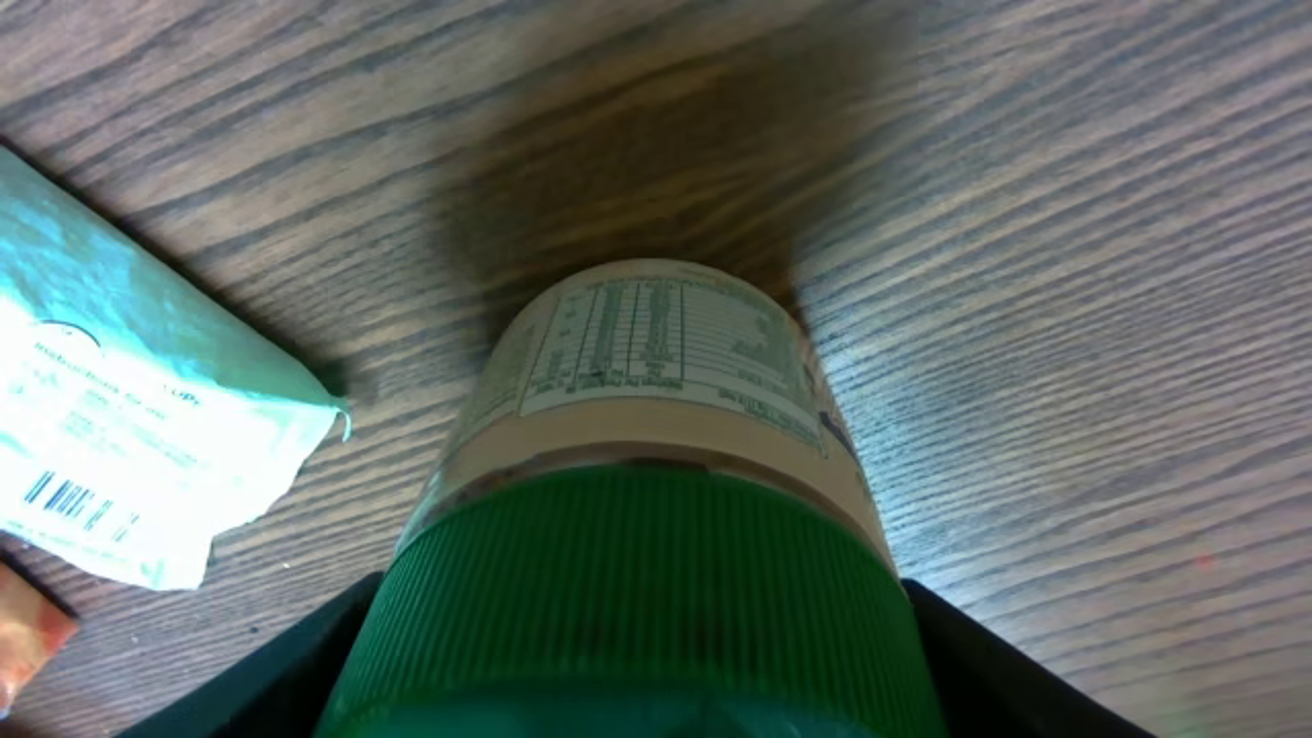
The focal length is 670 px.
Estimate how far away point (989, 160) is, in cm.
11.0
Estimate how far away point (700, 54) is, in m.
0.104
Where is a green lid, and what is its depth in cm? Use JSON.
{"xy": [618, 583], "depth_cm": 5.8}
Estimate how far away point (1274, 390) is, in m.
0.130
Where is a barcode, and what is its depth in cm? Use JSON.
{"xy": [56, 495], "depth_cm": 13.1}
